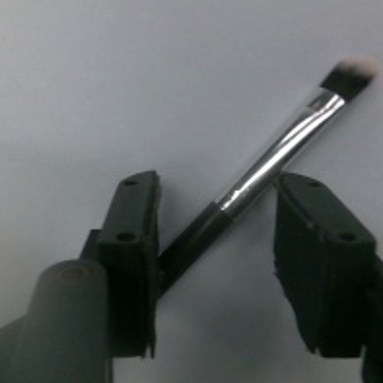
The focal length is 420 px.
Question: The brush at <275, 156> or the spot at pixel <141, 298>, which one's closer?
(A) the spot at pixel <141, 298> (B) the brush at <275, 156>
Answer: (A)

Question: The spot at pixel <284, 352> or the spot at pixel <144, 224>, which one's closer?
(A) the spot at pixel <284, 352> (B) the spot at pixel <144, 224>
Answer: (B)

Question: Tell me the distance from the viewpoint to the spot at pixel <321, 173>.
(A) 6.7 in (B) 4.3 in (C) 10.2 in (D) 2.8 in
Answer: (B)

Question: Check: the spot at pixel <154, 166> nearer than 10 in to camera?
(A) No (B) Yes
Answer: (B)

